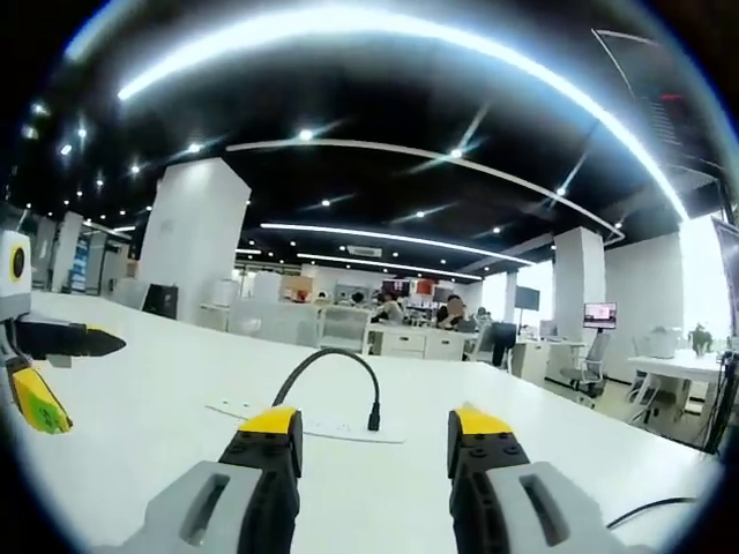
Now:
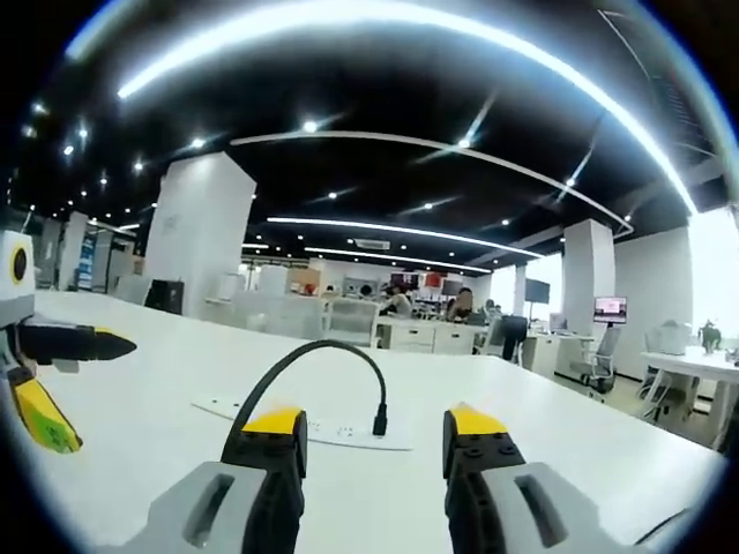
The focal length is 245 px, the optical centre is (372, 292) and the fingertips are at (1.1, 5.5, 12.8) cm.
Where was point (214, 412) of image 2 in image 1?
[225, 412]
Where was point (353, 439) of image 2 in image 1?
[350, 433]
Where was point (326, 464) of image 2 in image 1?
[324, 456]
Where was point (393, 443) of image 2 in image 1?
[386, 437]
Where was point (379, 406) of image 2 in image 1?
[373, 405]
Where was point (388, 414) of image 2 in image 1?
[381, 412]
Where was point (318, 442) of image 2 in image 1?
[315, 436]
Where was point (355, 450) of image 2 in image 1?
[350, 443]
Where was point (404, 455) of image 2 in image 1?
[397, 447]
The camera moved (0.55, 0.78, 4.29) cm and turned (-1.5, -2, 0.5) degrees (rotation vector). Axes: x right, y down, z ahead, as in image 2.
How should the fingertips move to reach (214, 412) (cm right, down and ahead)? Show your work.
In image 1: (225, 412)
Lens distortion: too large to triangulate
Depth ≈ 24.1 cm
Right of the camera ≈ -20.6 cm
Down from the camera ≈ 15.6 cm
From the fingertips = (right, down, depth) - fingertips = (-20.6, 15.6, 24.1) - (1.1, 5.5, 12.8) = (-21.7, 10.1, 11.3) cm
If I closed now, would that point be between the fingertips? no
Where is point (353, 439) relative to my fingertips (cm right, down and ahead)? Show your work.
In image 1: (350, 433)
Lens distortion: noticeable, but triangulation still works here
With the camera's turn undone = (350, 433) rotated by (1.5, 2, -0.5) degrees = (360, 424)
Disparity in y = 424 - 439 = -15 px
Pixels from centre = 424 - 292 = 132 px
Depth = (focal length · move down - pixels from centre · move ahead) / disparity = (245 · 0.78 - 132 · 4.29) / (-15) = (191.1 - 566.28) / (-15) = -375.18 / (-15) = 25.0 cm
Right of the camera ≈ -2.2 cm
Down from the camera ≈ 17.2 cm
From the fingertips = (right, down, depth) - fingertips = (-2.2, 17.2, 25.0) - (1.1, 5.5, 12.8) = (-3.3, 11.7, 12.2) cm
If I closed now, would that point be between the fingertips? no
